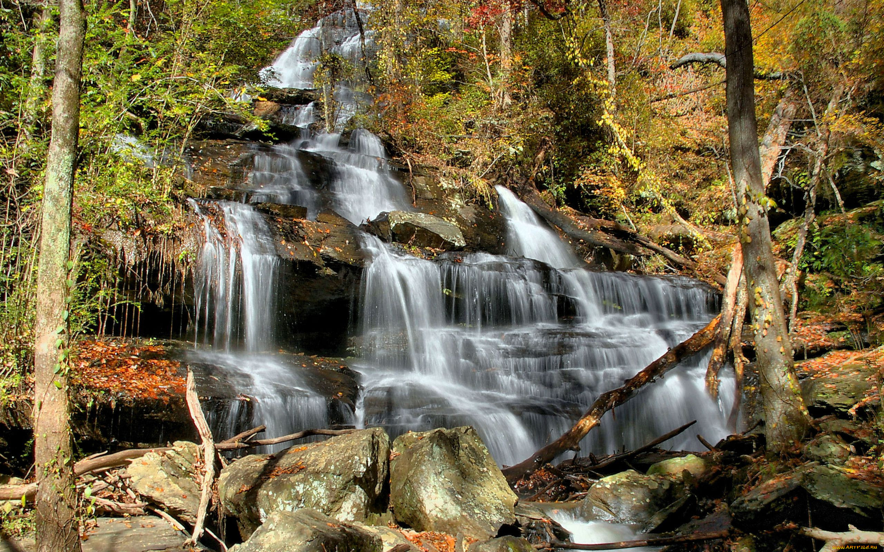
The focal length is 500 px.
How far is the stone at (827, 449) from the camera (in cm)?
425.0
